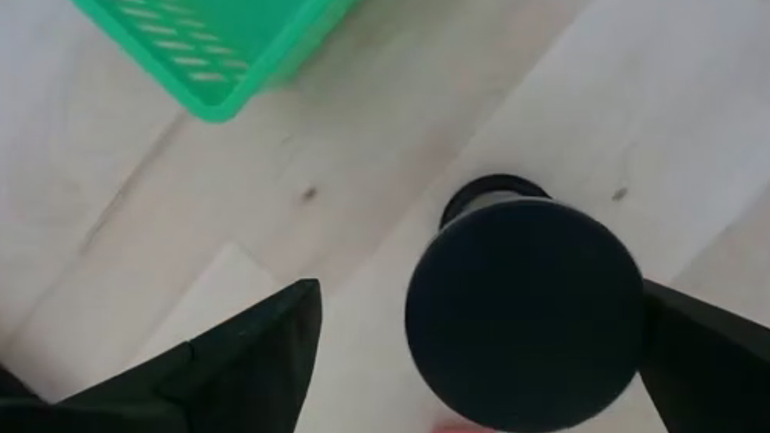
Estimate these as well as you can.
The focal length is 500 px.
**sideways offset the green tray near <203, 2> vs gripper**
Close to 93mm left.

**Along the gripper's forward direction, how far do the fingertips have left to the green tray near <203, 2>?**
Looks like 106mm.

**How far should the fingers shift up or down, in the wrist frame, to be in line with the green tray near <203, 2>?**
Nudge it 64mm up.

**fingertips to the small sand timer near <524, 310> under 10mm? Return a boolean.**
false

